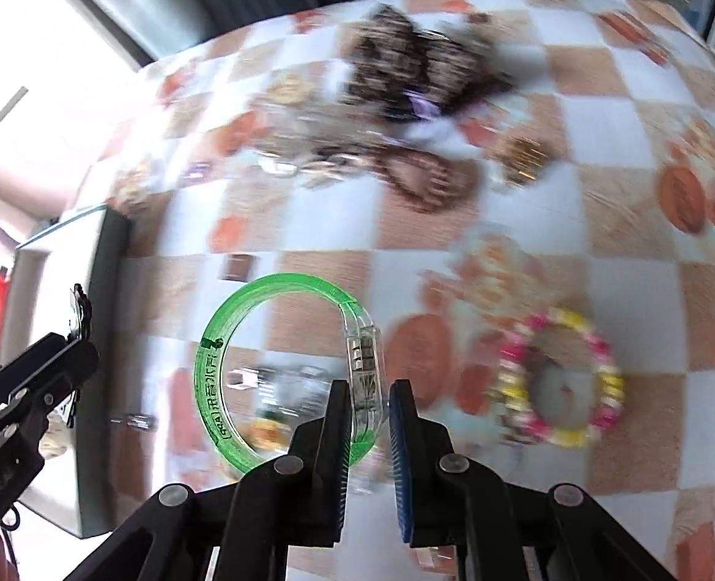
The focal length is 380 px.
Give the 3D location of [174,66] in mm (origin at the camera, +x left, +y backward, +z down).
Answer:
(244, -393, -297)

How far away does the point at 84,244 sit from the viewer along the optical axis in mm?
313

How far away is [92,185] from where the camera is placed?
1.168 feet

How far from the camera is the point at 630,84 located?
0.200m

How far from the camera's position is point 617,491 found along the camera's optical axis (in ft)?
0.453

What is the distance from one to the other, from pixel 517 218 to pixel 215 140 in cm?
25.9

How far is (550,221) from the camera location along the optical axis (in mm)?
194

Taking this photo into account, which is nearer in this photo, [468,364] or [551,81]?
[468,364]

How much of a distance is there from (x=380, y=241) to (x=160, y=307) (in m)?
0.172

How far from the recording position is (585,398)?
0.160 meters

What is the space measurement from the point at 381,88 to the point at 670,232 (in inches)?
8.21

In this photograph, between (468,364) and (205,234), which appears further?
(205,234)

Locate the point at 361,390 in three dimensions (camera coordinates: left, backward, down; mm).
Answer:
(-1, -124, 34)

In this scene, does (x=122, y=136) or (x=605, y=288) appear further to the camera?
(x=122, y=136)

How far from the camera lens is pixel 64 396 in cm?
12.9

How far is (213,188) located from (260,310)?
12.2 centimetres

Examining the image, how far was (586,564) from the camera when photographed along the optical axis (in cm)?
4.1

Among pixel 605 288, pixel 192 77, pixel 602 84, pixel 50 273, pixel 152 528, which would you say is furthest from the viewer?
pixel 192 77

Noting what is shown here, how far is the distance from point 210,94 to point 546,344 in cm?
38.0

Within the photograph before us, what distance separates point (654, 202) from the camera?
0.174 metres

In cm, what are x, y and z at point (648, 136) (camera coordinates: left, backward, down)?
(-19.8, -18.5, -10.7)

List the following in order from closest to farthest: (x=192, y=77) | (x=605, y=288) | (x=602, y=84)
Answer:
(x=605, y=288) → (x=602, y=84) → (x=192, y=77)

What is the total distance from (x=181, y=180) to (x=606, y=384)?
348mm
